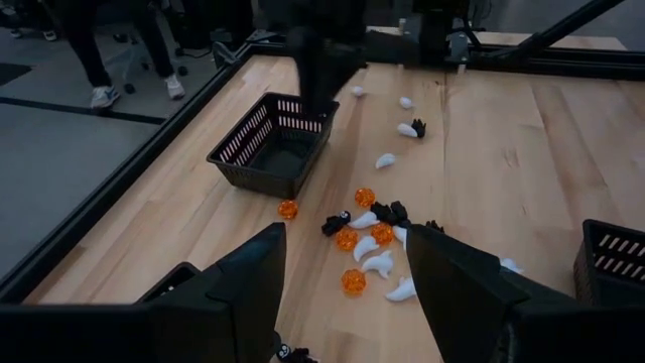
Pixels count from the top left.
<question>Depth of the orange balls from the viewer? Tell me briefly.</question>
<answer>Roughly 30.8 centimeters.</answer>
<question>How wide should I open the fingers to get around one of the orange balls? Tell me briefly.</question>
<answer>2.4 centimeters wide.</answer>
